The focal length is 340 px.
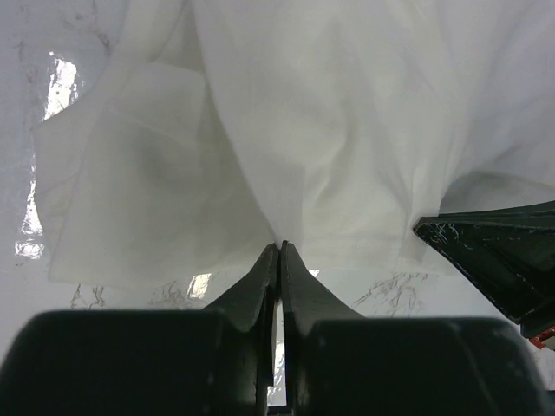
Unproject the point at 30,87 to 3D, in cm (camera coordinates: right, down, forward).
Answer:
(-10.2, -4.9, 13.6)

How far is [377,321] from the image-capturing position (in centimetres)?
3.4

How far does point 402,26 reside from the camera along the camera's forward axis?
0.608ft

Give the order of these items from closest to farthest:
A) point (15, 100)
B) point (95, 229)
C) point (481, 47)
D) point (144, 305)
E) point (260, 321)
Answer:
point (260, 321)
point (15, 100)
point (95, 229)
point (144, 305)
point (481, 47)

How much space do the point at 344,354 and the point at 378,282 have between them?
23.1cm

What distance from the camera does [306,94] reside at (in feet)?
0.565

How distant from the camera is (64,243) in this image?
153 millimetres

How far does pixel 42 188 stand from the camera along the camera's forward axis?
149mm

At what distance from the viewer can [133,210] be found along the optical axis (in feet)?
0.533

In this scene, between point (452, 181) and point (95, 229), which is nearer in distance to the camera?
point (95, 229)

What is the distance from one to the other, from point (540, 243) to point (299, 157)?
140mm

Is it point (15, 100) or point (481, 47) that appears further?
point (481, 47)

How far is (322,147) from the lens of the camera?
182mm

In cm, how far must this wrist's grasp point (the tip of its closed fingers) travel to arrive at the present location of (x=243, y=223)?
4.5

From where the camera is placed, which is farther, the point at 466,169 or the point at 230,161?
the point at 466,169

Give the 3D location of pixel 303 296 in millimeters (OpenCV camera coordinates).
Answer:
(5, 22, 87)

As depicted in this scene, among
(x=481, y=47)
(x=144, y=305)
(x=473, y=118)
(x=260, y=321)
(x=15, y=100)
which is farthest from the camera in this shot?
(x=473, y=118)

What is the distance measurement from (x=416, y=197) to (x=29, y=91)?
21.4cm

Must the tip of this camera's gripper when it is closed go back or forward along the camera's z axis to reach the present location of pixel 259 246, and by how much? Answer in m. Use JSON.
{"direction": "forward", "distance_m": 0.047}

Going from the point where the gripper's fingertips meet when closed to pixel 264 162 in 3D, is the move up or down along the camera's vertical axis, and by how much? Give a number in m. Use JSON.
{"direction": "up", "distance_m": 0.043}

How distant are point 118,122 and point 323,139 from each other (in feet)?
0.326

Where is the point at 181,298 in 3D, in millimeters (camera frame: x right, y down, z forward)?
(-57, 51, 193)

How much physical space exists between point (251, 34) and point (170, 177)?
78 millimetres

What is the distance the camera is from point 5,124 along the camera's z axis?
136 mm

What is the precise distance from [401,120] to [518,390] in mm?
192

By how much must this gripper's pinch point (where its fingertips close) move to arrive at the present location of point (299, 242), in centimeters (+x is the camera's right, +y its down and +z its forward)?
(1.2, 0.1, 5.2)

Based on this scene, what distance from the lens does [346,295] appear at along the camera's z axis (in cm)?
24.4
